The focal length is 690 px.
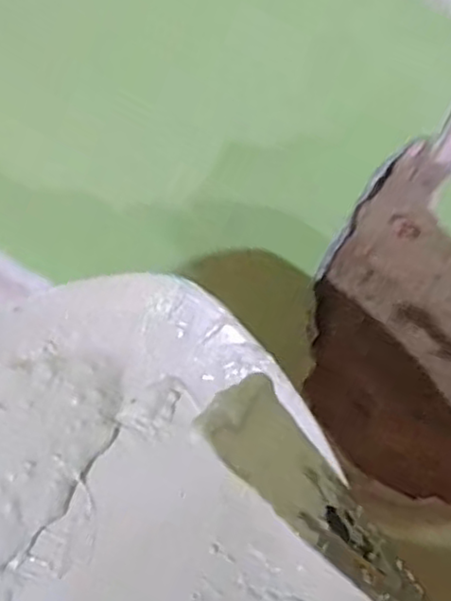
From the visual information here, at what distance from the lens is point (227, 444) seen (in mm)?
213

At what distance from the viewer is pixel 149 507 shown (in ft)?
1.005

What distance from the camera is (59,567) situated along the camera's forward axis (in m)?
0.290

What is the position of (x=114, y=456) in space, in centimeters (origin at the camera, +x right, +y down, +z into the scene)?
(-5.2, 7.3, 31.3)

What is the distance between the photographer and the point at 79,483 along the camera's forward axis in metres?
0.305

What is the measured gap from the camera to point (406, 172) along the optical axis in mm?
337

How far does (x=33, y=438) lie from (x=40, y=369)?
0.034 metres

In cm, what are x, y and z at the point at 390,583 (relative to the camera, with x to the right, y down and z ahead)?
(5.5, 9.4, 22.1)

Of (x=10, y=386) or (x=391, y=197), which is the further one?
(x=391, y=197)

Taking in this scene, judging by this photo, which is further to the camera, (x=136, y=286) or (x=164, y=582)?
(x=136, y=286)

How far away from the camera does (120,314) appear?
32.8 centimetres

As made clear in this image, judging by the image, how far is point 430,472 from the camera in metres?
0.517

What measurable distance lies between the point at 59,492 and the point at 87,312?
0.086 m

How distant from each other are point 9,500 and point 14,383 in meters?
0.055

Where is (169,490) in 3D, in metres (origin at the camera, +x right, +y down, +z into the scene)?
(-0.026, 0.088, 0.310)

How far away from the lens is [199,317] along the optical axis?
32.6 cm

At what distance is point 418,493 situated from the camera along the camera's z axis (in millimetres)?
537

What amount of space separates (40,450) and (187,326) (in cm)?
9.0

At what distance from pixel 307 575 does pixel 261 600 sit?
0.023 metres
